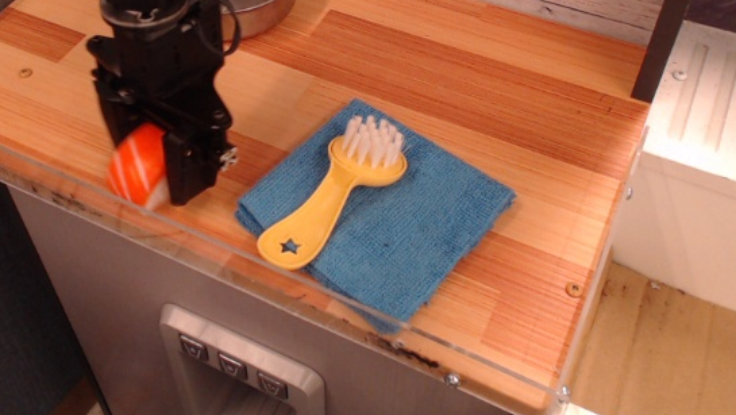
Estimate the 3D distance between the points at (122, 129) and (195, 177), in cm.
4.9
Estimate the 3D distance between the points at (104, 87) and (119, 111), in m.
0.015
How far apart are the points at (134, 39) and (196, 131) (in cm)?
5.3
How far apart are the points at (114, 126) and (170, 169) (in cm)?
4.5
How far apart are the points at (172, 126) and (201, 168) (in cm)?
3.1
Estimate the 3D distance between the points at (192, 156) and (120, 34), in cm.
6.7
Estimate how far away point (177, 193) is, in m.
0.422
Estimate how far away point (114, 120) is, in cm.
42.9
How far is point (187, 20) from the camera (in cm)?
38.5
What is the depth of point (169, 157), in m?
0.404
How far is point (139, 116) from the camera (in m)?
0.442
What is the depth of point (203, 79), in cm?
40.4
